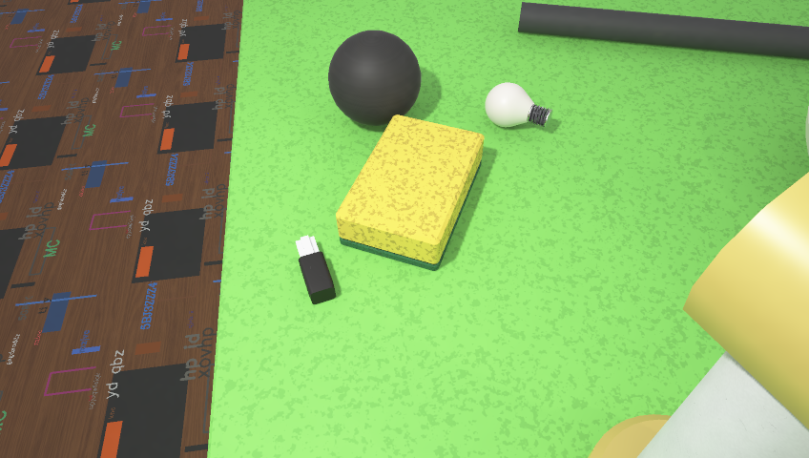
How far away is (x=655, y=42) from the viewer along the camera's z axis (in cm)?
49.1

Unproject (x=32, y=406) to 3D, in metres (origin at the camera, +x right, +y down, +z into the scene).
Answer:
(-0.631, 0.302, 1.000)

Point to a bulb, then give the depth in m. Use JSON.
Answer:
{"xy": [514, 107], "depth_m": 0.415}

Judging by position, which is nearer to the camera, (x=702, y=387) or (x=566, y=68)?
(x=702, y=387)

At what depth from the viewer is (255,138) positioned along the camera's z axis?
0.43 meters

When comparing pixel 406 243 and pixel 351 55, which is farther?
pixel 351 55

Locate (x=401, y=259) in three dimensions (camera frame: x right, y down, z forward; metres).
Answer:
(-0.002, 0.018, 0.357)

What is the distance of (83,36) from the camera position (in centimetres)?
172.9

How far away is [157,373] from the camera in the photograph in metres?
1.03

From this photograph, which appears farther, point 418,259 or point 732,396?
point 418,259

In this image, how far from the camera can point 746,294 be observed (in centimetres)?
13.0

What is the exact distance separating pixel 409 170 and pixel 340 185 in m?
0.06

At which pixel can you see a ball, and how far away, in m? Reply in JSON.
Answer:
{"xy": [374, 77], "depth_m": 0.391}

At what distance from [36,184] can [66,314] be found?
397 millimetres

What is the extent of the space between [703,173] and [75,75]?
1.67m

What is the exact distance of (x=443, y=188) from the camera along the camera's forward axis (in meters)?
0.36

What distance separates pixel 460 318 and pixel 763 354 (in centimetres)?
21.0

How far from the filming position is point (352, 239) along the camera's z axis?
0.36m

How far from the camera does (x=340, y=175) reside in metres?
0.41
